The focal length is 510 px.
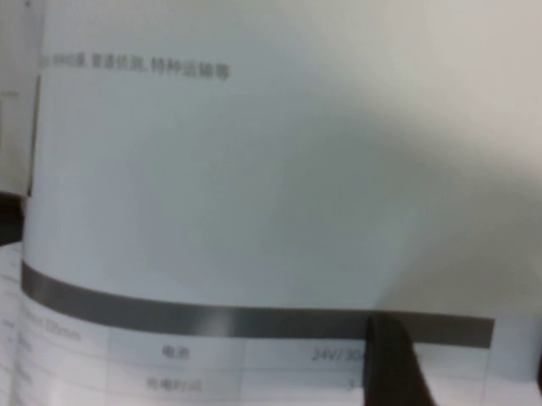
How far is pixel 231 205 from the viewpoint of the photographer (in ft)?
0.38

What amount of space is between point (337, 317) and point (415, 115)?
0.161 feet

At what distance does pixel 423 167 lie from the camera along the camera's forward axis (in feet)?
0.38

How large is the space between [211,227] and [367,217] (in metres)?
0.04

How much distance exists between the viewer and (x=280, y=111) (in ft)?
0.37

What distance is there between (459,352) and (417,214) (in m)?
0.04

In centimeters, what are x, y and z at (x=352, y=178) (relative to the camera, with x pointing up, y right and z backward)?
(0.8, 1.9, -11.5)

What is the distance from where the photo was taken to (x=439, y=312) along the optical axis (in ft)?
0.39

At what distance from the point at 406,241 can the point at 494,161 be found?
0.086 ft

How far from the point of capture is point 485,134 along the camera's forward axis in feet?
0.38

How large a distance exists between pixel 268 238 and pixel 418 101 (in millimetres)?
45

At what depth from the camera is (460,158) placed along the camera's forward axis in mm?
115

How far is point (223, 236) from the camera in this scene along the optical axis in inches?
4.59

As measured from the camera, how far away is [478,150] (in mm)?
115

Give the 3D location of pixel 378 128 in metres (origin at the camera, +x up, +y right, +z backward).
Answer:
(0.019, 0.024, -0.114)

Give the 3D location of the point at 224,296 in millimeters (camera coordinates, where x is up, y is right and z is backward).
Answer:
(-19, -10, -118)

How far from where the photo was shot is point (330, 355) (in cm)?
12.0
